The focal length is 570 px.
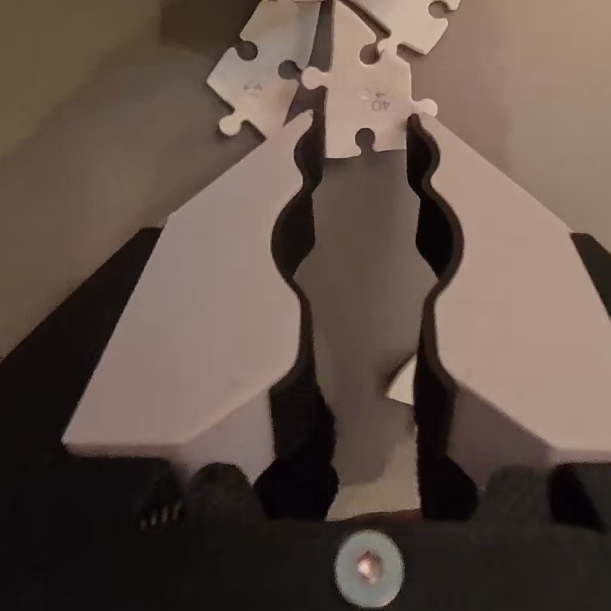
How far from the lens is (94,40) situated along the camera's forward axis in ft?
0.501

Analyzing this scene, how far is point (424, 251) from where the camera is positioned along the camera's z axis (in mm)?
113

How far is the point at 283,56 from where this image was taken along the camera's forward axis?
0.490 feet

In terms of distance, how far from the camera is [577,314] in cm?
7.8

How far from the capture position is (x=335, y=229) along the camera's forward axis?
161 millimetres

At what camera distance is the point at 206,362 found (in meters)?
0.078

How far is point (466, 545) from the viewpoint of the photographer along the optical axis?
0.185ft

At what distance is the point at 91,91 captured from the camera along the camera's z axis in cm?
15.6

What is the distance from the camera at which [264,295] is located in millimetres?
84
